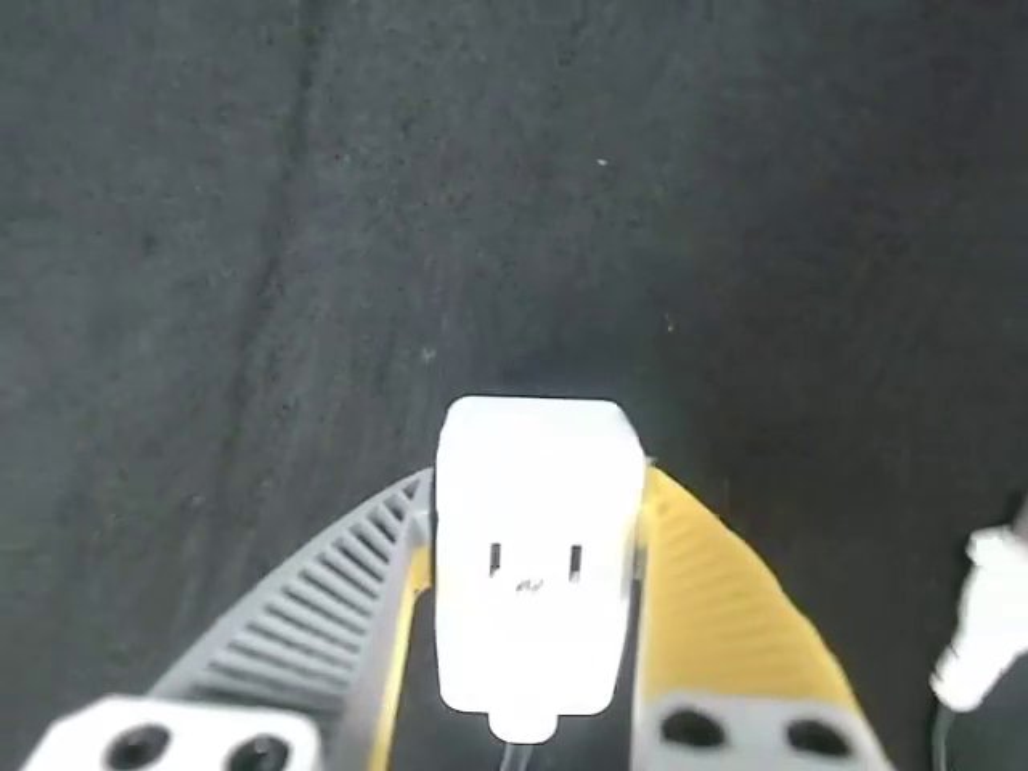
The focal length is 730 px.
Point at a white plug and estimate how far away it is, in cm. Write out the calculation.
Pixel: (540, 477)
Edge pixels: (436, 568), (632, 573)
Apparent size = √((632 - 436)² + (573 - 568)²) = 196 px
True size ≈ 3.0 cm
Distance from the camera = focal length · true size / apparent size = 730 · 3.0 / 196 = 11.2 cm
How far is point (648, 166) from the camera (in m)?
0.112
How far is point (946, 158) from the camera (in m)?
0.112
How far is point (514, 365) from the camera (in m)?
0.121
